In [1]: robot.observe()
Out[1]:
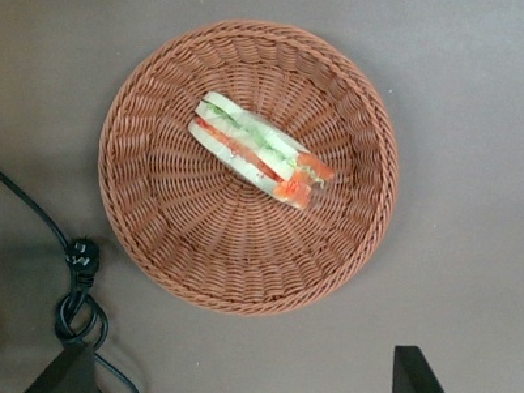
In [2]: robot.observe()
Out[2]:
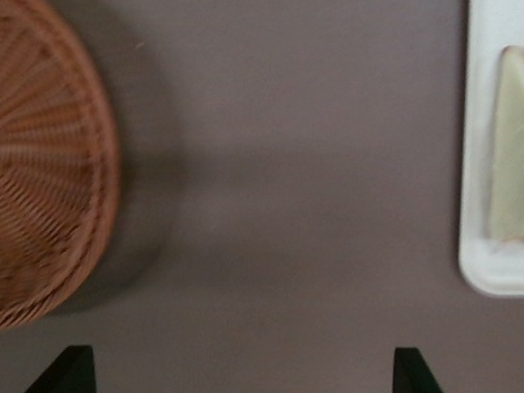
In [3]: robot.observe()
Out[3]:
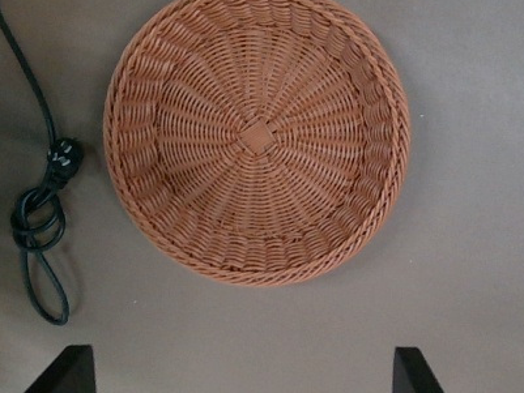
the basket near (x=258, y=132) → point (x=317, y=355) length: 26.9 centimeters
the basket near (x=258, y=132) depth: 51.5 centimeters
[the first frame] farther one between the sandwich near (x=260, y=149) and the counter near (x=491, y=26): the counter
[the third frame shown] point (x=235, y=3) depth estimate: 46.3 centimeters
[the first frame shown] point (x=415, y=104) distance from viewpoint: 52.2 centimeters
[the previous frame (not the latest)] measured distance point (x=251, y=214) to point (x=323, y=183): 6.5 centimeters
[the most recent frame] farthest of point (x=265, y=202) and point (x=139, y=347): point (x=139, y=347)
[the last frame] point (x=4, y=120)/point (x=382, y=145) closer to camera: point (x=382, y=145)
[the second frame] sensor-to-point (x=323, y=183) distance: 40.6 centimeters
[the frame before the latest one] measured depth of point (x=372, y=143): 39.3 centimeters
